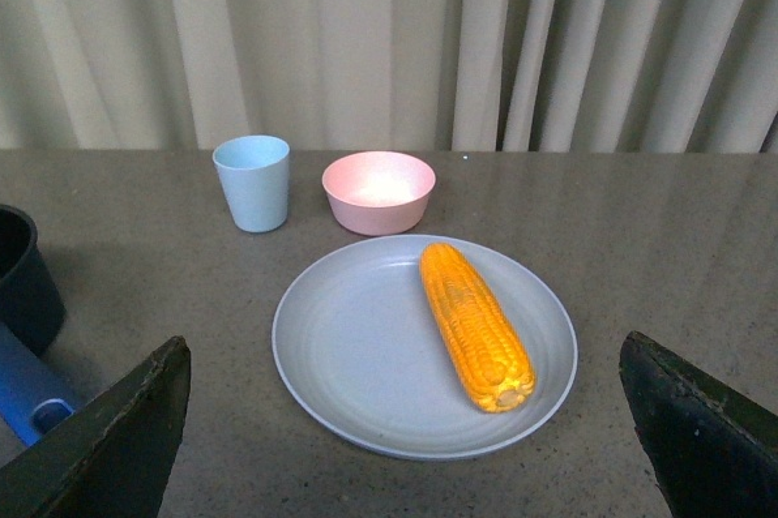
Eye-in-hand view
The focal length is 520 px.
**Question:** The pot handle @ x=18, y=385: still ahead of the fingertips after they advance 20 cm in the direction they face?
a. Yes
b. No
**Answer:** b

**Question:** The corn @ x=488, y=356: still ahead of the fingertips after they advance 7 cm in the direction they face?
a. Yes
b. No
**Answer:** a

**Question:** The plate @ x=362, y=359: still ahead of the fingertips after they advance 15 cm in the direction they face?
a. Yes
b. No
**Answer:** a

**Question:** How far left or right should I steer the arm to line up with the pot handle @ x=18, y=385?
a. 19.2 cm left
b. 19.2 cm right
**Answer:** a

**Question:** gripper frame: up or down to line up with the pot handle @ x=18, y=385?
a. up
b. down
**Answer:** b

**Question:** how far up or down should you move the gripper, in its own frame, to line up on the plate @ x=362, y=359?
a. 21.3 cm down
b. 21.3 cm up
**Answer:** a

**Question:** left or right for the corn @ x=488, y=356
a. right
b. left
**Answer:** a

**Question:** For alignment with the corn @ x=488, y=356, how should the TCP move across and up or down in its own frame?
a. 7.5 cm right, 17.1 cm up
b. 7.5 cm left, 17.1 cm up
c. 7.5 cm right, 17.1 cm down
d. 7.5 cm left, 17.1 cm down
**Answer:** c

